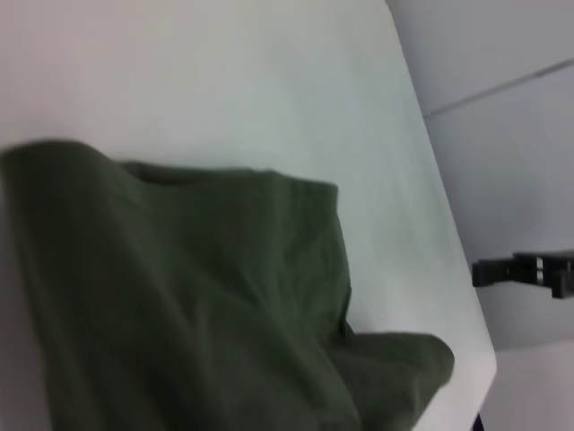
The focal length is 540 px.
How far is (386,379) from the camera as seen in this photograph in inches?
13.25

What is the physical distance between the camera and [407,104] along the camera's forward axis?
0.76 m

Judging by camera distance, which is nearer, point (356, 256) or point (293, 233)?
point (293, 233)

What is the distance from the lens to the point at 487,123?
0.78 metres

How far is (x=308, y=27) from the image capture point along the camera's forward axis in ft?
1.74

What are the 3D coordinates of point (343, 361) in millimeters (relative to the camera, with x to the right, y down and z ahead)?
(39, 89, 342)

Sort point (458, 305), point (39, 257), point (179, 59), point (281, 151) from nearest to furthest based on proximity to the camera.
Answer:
point (39, 257), point (179, 59), point (281, 151), point (458, 305)

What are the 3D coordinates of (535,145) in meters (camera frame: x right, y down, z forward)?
(0.348, -0.101, 0.753)

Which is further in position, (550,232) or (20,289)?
(550,232)

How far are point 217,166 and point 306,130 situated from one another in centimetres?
14.3

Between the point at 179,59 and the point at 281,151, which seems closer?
the point at 179,59

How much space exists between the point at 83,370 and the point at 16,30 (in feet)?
0.50

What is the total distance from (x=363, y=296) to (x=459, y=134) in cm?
42.6

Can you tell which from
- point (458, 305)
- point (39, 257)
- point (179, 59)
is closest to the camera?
point (39, 257)

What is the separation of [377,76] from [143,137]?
443 mm

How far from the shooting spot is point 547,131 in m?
0.74

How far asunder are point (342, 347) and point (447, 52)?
56.9 centimetres

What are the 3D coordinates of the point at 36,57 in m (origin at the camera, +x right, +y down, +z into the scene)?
(-0.110, -0.073, 0.249)

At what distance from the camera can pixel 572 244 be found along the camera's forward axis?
0.75 metres

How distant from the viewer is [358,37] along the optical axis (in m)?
0.65

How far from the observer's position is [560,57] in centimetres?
72.3

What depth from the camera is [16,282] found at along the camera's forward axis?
209mm

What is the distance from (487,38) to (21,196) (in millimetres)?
719
